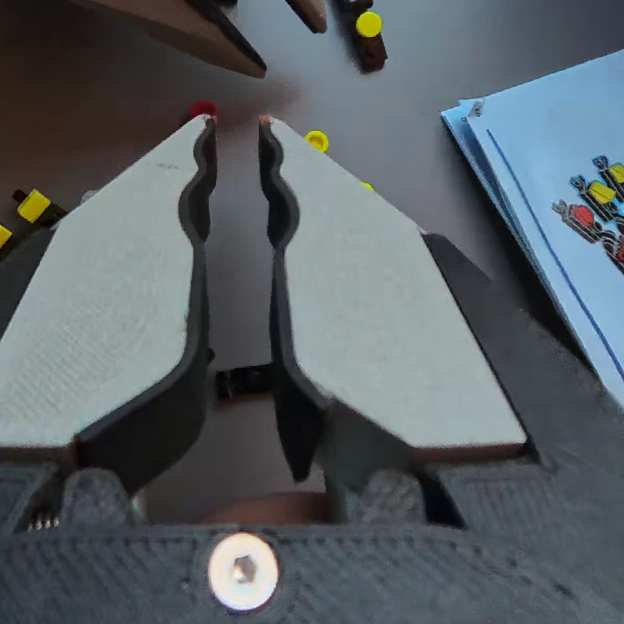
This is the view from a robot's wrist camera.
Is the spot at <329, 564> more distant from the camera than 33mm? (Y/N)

Y

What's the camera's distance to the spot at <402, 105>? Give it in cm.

approx. 18.2cm

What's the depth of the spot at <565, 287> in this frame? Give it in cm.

approx. 17.5cm

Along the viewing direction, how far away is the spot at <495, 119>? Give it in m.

approx. 0.179m

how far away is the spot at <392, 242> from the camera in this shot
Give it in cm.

approx. 9.6cm

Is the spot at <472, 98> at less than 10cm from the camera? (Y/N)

N

